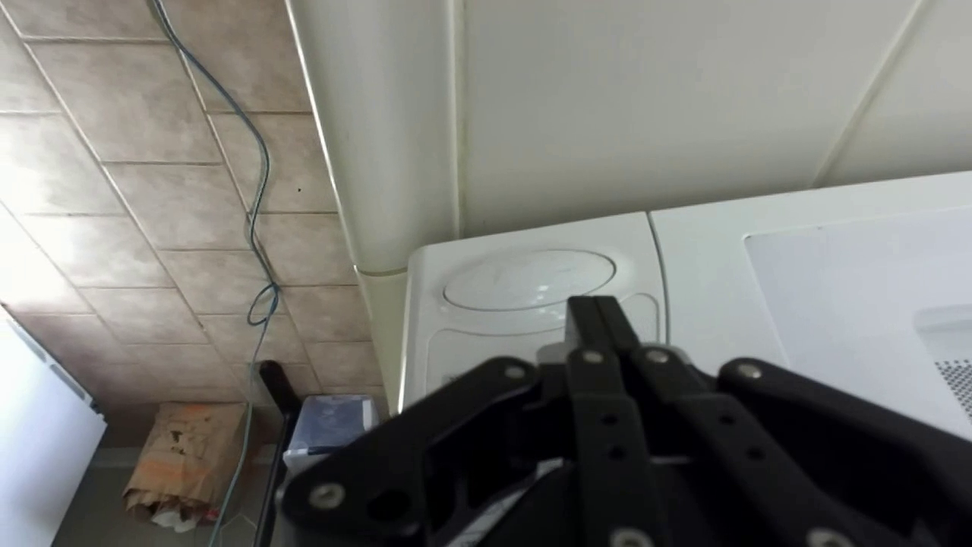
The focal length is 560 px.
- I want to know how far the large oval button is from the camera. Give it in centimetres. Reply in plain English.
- The large oval button is at a depth of 20.6cm.
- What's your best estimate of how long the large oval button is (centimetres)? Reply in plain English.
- Measured end to end, the large oval button is approximately 6.4cm.
